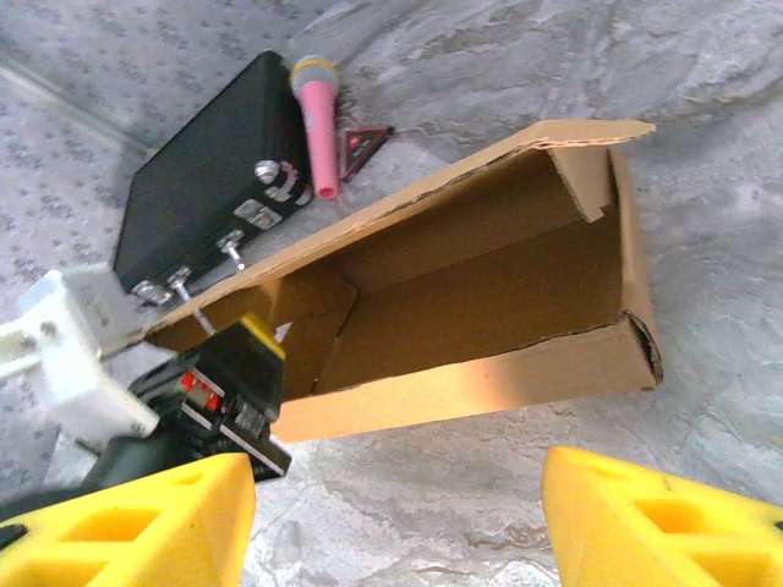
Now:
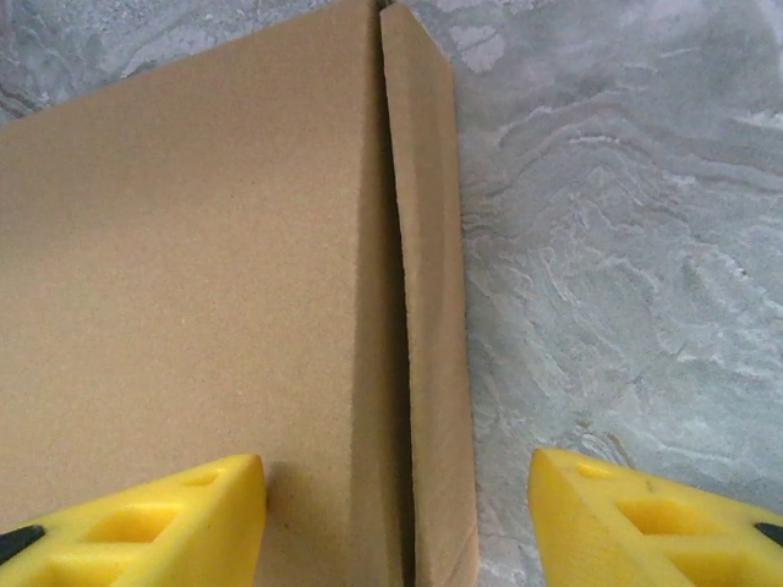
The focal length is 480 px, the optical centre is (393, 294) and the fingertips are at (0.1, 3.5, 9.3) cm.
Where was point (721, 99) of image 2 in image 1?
[772, 245]
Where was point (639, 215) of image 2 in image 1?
[734, 295]
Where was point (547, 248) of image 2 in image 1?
[684, 311]
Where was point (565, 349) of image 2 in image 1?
[696, 360]
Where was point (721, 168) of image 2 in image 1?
[775, 273]
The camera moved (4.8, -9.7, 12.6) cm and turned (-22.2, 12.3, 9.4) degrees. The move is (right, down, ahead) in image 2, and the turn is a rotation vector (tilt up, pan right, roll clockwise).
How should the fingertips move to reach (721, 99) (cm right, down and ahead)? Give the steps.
Same point in image 1: (772, 245)
Lens distortion: small
With the camera's turn undone = (772, 245) rotated by (22.2, -12.3, -9.4) degrees = (638, 4)
Parallax in y = 4 - 99 = -95 px
Pixels from centre = 4 - 294 = -290 px
Depth = (focal length * move down - pixels from centre * move ahead) / parallax = (480 * (-9.7) - (-290) * 12.6) / (-95) = (-4656 - (-3654)) / (-95) = -1002 / (-95) = 10.5 cm
Right of the camera ~ 7.3 cm
Down from the camera ~ -4.4 cm
From the fingertips = (right, down, depth) - fingertips = (7.3, -4.4, 10.5) - (0.1, 3.5, 9.3) = (7.2, -7.9, 1.2) cm
Is that point where the fingertips would close? no
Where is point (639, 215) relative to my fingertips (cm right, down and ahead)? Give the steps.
Same point in image 1: (734, 295)
Lens distortion: small
With the camera's turn undone = (734, 295) rotated by (22.2, -12.3, -9.4) degrees = (602, 63)
Parallax in y = 63 - 215 = -152 px
Pixels from centre = 63 - 294 = -231 px
Depth = (focal length * move down - pixels from centre * move ahead) / parallax = (480 * (-9.7) - (-231) * 12.6) / (-152) = (-4656 - (-2910.6)) / (-152) = -1745.4 / (-152) = 11.5 cm
Right of the camera = (x - centre x) * depth / focal length = (639 - 393) * 11.5 / 480 = 5.9 cm
Down from the camera = (y - centre y) * depth / focal length = (215 - 294) * 11.5 / 480 = -1.9 cm
From the fingertips = (right, down, depth) - fingertips = (5.9, -1.9, 11.5) - (0.1, 3.5, 9.3) = (5.8, -5.4, 2.2) cm
Is that point where the fingertips would close? no
